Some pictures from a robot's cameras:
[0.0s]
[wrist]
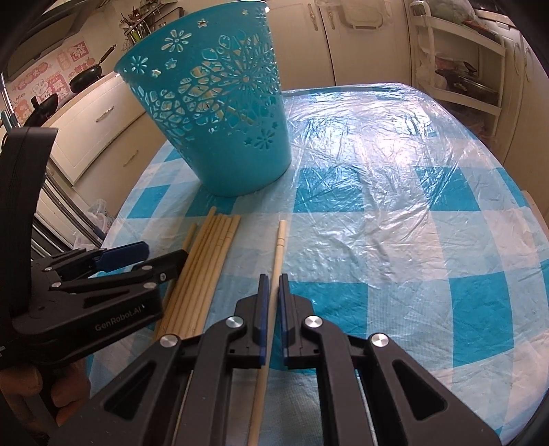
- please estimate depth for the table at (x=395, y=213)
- The camera sees the table at (x=395, y=213) at a depth of 13.6 centimeters.
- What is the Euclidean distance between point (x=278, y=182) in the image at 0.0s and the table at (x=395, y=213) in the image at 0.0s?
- The 3D distance between point (x=278, y=182) in the image at 0.0s and the table at (x=395, y=213) in the image at 0.0s comes to 10.5 centimeters.
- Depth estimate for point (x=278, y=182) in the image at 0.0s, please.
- Point (x=278, y=182) in the image at 0.0s lies at roughly 18.9 centimeters from the camera.
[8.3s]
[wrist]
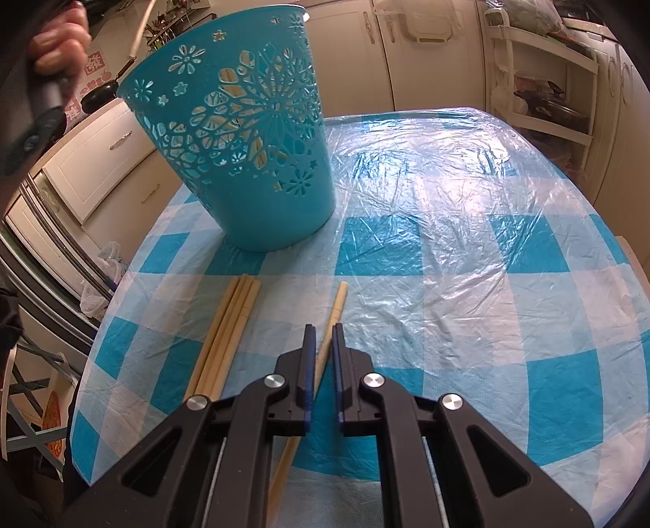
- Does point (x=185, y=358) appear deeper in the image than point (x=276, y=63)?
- yes
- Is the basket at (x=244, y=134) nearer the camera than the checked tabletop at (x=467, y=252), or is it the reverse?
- Between the basket at (x=244, y=134) and the checked tabletop at (x=467, y=252), the one closer to the camera is the basket.
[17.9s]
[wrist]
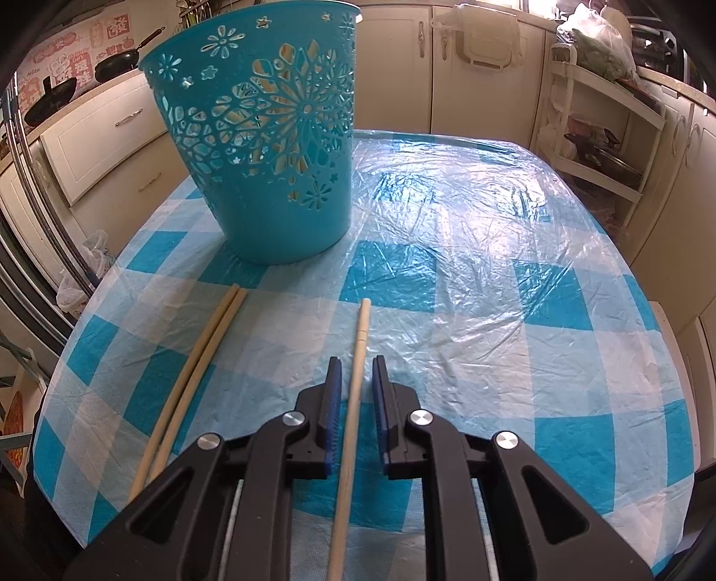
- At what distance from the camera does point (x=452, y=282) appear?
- The range from the camera to point (x=452, y=282) is 16.1 centimeters.
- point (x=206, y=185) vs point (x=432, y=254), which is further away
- From the camera's viewpoint, the farther of point (x=206, y=185) and point (x=432, y=254) is point (x=432, y=254).
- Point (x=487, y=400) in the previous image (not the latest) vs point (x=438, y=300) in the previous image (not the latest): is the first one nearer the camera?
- yes
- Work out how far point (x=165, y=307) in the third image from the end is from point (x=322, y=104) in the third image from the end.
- Taking depth into account, point (x=165, y=307) in the third image from the end and point (x=322, y=104) in the third image from the end are 31.8 centimeters apart.
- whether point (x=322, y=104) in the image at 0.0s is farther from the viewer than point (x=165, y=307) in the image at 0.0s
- yes
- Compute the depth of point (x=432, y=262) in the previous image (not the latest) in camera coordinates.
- The distance from the camera to point (x=432, y=262) in the previous image (not the latest) is 14.2 centimeters.
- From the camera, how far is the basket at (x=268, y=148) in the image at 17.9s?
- Looking through the camera, the basket at (x=268, y=148) in the image at 17.9s is about 11.4 centimeters away.
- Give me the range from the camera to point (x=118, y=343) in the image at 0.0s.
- From the lens, point (x=118, y=343) in the image at 0.0s is about 12.4 centimeters away.
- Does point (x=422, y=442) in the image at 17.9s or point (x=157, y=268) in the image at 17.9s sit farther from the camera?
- Comparing point (x=157, y=268) in the image at 17.9s and point (x=422, y=442) in the image at 17.9s, the more distant object is point (x=157, y=268) in the image at 17.9s.
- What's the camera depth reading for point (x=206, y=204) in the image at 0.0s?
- Along the camera's viewing axis, point (x=206, y=204) in the image at 0.0s is 19.7 centimeters out.
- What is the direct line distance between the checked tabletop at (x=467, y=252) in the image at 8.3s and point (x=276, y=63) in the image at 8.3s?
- Going straight from the checked tabletop at (x=467, y=252) in the image at 8.3s to point (x=276, y=63) in the image at 8.3s covers 15.5 centimeters.
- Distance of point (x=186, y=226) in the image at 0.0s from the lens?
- Judging by eye, point (x=186, y=226) in the image at 0.0s is 18.7 centimeters from the camera.
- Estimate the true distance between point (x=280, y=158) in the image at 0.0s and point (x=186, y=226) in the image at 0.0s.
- Measured point to point, point (x=280, y=158) in the image at 0.0s and point (x=186, y=226) in the image at 0.0s are 10.7 centimeters apart.
